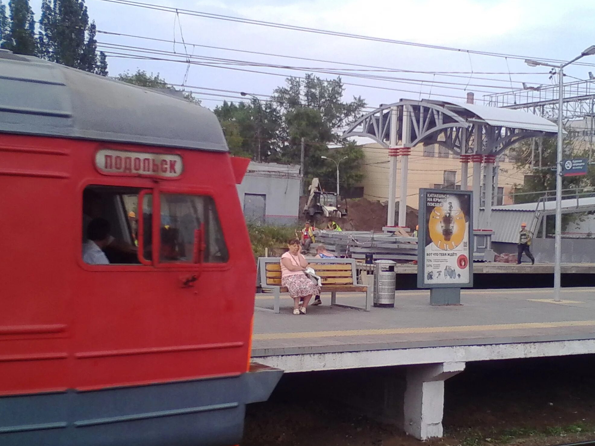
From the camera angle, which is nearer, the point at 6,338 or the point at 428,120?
the point at 6,338

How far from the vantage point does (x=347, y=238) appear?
78.4ft

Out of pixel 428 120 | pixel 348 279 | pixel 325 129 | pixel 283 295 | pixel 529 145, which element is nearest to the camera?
pixel 348 279

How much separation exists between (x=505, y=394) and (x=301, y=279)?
3.78 m

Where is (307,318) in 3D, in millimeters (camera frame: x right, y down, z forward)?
(153, 1393, 10286)

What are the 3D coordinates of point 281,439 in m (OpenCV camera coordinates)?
(-0.19, 2.65, 8.65)

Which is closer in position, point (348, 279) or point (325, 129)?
point (348, 279)

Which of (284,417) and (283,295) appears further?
(283,295)

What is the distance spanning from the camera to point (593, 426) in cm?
979

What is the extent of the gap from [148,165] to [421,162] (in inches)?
2079

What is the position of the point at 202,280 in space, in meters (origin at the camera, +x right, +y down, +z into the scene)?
(-0.70, 0.43, 5.29)

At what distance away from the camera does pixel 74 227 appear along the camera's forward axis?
4850mm

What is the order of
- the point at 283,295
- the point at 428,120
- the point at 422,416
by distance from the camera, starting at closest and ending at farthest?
1. the point at 422,416
2. the point at 283,295
3. the point at 428,120

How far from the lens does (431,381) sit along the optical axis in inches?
333

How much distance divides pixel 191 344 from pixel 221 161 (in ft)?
4.66

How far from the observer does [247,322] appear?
18.0 ft

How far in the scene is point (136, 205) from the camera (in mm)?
5158

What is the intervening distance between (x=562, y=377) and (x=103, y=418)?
9.66 m

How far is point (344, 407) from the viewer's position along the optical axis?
10.0m

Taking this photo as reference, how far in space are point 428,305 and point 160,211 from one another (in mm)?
8396

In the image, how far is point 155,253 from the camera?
514 centimetres

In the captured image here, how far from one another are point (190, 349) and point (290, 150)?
56510 millimetres

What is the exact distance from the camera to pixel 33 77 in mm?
4940
